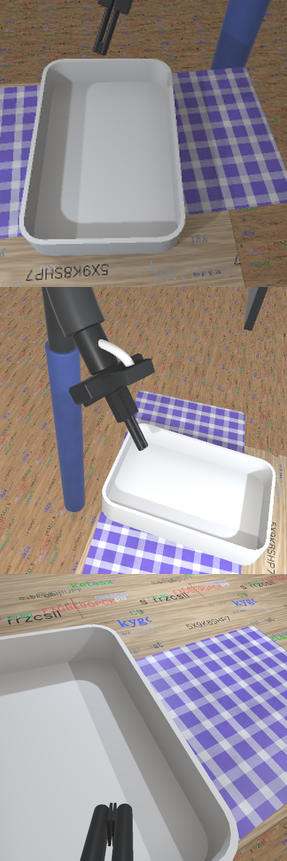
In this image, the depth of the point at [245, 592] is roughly 0.572 meters.
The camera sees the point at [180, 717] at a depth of 0.321 meters.
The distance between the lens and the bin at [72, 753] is 0.267 meters.
